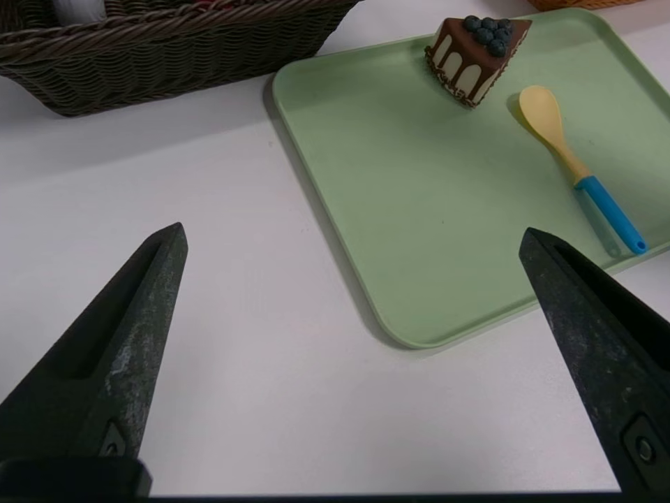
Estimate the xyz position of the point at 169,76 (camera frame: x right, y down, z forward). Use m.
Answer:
(-0.129, -0.136, 0.345)

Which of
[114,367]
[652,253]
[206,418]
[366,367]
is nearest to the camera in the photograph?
[114,367]

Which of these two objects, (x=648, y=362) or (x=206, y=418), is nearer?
(x=648, y=362)

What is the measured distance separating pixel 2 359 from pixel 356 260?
236mm

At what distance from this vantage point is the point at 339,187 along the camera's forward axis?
1.172 ft

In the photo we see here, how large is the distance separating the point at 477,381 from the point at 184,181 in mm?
258

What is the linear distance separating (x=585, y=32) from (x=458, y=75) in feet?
0.666

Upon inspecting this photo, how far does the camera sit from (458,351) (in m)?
0.320

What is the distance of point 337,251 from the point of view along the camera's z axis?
0.336 meters

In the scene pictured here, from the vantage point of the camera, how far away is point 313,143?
1.216ft

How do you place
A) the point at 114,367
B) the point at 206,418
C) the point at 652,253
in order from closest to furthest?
the point at 114,367 → the point at 206,418 → the point at 652,253

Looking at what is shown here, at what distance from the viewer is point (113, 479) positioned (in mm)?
57

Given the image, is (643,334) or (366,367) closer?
(643,334)

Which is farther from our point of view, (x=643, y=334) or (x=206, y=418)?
(x=206, y=418)

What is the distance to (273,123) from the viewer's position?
0.377m

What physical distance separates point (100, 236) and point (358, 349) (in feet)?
0.647

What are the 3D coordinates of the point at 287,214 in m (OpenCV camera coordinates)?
(-0.036, -0.028, 0.343)

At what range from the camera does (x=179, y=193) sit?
334 millimetres

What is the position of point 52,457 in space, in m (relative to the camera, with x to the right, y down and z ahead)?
(-0.038, 0.028, 0.059)

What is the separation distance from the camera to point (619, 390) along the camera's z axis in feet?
0.283

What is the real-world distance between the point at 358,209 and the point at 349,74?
0.141 m

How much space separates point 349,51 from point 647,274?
0.317 meters

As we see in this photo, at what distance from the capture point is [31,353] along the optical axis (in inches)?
10.69
